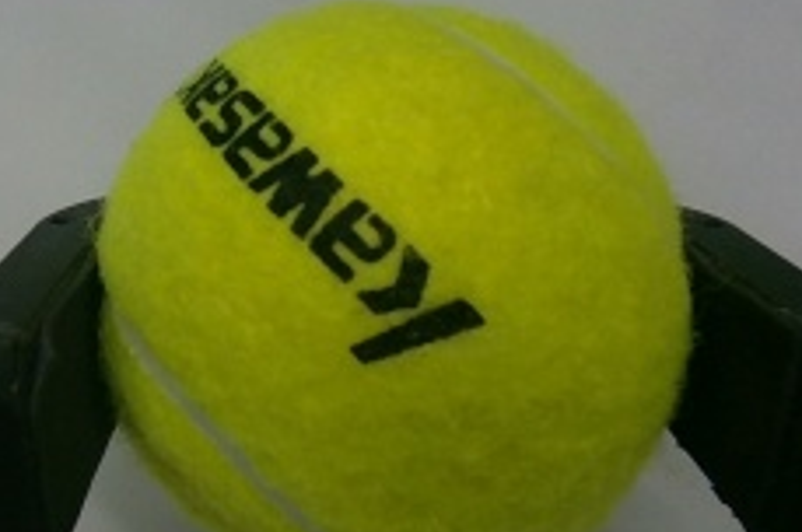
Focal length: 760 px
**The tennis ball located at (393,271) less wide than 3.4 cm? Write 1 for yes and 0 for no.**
0

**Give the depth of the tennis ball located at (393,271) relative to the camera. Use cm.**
6.5

